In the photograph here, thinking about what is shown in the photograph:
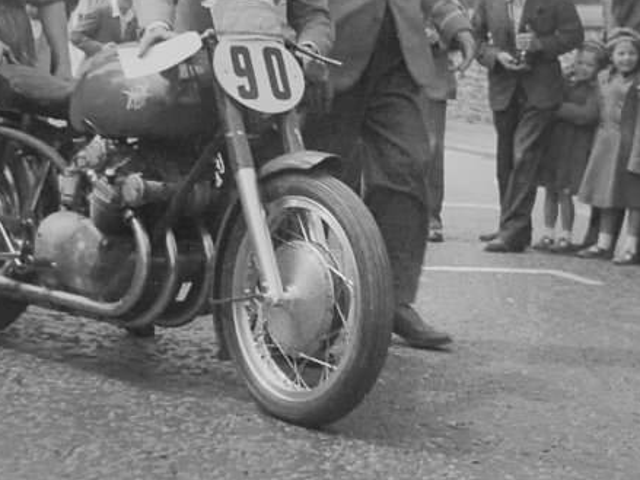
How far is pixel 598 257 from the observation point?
902 centimetres

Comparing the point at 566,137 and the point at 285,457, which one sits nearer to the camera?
the point at 285,457

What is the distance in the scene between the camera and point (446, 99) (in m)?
9.39

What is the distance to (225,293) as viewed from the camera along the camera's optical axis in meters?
4.41

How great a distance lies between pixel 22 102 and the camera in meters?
5.00

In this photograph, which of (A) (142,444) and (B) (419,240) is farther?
(B) (419,240)

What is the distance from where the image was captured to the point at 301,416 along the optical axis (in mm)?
4104

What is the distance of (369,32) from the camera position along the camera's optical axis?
5.48 meters

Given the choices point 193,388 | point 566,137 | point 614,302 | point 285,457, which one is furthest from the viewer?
point 566,137

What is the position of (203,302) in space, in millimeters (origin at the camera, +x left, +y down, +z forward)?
(324, 174, 4514)

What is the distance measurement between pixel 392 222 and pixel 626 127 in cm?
406

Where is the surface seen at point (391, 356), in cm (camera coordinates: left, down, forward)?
(-23, 38, 533)

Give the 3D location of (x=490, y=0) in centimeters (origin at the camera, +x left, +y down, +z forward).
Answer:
(-97, -137, 931)

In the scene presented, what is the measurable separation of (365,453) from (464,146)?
34.8 feet

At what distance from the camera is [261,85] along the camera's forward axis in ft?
14.3

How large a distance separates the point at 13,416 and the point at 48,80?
4.25 ft

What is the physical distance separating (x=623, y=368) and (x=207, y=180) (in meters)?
1.66

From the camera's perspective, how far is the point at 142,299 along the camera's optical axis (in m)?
4.51

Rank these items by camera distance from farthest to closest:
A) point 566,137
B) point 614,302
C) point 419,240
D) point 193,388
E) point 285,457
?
1. point 566,137
2. point 614,302
3. point 419,240
4. point 193,388
5. point 285,457

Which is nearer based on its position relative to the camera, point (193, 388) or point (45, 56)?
point (193, 388)

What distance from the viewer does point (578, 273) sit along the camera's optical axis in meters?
8.13

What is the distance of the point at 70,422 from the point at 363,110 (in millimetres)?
1940

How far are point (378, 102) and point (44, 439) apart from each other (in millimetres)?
2160
